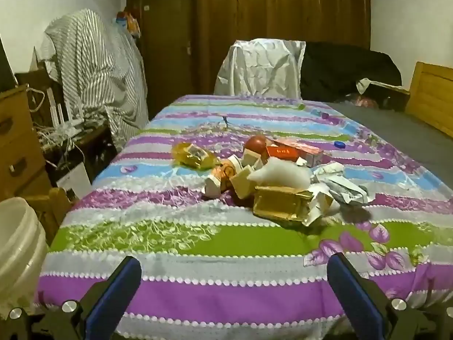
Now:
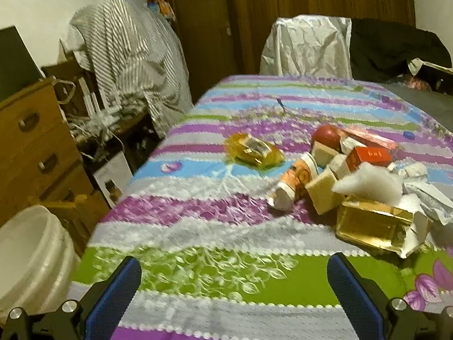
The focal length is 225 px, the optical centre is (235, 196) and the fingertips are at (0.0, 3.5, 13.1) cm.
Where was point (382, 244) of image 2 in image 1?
[289, 217]
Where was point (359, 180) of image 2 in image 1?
[268, 169]
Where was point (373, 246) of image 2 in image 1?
[282, 219]
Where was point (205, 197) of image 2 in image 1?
[155, 190]
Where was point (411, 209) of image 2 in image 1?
[313, 190]
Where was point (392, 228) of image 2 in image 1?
[297, 204]
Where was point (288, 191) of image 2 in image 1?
[215, 180]
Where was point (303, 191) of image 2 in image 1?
[228, 183]
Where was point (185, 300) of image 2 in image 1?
[136, 255]
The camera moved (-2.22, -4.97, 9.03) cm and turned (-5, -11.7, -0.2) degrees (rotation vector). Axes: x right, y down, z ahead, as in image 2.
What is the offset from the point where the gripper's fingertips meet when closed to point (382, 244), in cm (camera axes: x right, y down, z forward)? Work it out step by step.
Match in image 1: (289, 217)
Lens distortion: too large to triangulate
Depth by eye ≈ 20.6 cm
Right of the camera ≈ 16.3 cm
Down from the camera ≈ 5.4 cm
Offset = (right, down, depth) - fingertips = (16.3, 5.4, 20.6) - (0.0, 3.5, 13.1) = (16.3, 1.9, 7.5) cm
Would closing now pinch that exact spot? no
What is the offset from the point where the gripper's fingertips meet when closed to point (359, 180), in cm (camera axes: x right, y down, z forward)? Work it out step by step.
Match in image 1: (268, 169)
Lens distortion: too large to triangulate
Depth by eye ≈ 22.4 cm
Right of the camera ≈ 13.9 cm
Down from the camera ≈ -1.8 cm
Offset = (right, down, depth) - fingertips = (13.9, -1.8, 22.4) - (0.0, 3.5, 13.1) = (13.9, -5.3, 9.3) cm
Would closing now pinch that exact spot? no
